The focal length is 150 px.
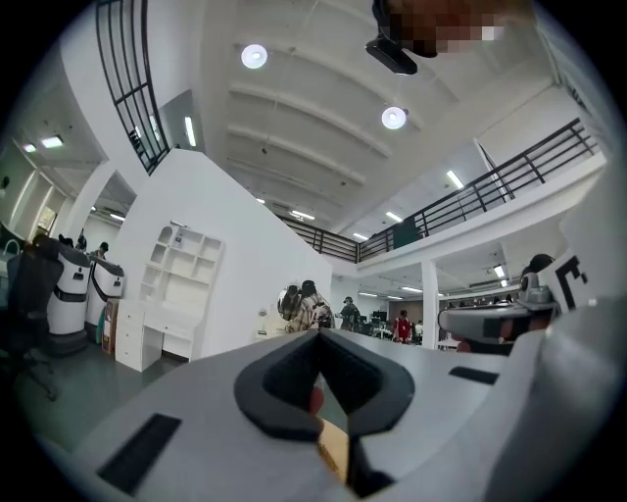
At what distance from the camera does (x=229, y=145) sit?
4.284 m

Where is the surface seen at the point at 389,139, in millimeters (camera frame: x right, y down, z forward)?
(2367, -3575, 3760)

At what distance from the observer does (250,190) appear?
630.1cm

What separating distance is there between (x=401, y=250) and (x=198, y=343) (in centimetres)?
404.4

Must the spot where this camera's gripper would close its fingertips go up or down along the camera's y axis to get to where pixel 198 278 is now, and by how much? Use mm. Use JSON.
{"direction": "down", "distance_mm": 318}

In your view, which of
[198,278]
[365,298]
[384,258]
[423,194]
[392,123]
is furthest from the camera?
[365,298]

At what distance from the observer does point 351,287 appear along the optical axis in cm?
566.2

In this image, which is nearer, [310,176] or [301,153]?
[301,153]

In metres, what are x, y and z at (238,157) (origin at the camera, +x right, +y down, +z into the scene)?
(-2.939, -3.633, 4.756)

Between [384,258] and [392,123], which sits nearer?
[392,123]

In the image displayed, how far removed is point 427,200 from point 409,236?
10.348 feet

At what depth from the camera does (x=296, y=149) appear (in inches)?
173.90

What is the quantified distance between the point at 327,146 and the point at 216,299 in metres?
5.318

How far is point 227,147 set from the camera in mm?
4360

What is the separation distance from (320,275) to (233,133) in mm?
5386

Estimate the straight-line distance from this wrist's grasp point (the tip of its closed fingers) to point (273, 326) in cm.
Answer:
218.0

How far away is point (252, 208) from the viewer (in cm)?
237.9

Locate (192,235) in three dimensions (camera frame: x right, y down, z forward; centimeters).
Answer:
(-172.1, -22.4, 172.7)

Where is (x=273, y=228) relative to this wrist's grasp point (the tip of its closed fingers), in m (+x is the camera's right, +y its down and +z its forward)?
(-0.707, -0.441, 2.332)

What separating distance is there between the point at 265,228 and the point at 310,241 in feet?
7.016

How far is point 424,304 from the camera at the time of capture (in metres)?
2.399

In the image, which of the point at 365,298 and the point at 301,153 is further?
the point at 365,298

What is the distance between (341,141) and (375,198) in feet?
7.343

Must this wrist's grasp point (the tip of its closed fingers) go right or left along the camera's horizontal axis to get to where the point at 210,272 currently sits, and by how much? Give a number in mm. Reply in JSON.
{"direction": "left", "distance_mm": 1474}

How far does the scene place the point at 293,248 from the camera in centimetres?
249.4

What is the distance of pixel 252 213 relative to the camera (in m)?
2.355

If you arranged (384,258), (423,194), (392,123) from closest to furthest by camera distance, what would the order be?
(392,123) < (384,258) < (423,194)
